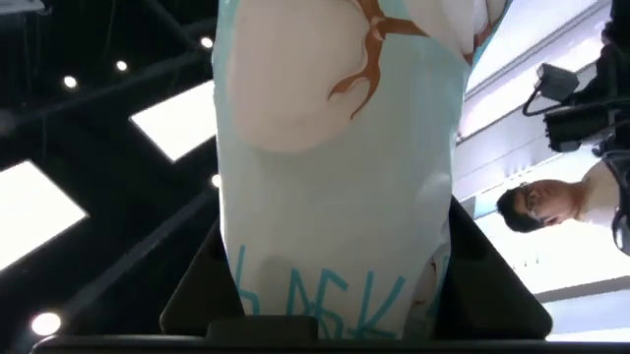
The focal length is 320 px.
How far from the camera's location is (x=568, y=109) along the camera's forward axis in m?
0.438

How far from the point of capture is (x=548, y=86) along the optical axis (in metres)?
0.427

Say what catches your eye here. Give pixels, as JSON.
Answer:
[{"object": "tissue pack", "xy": [334, 147]}]
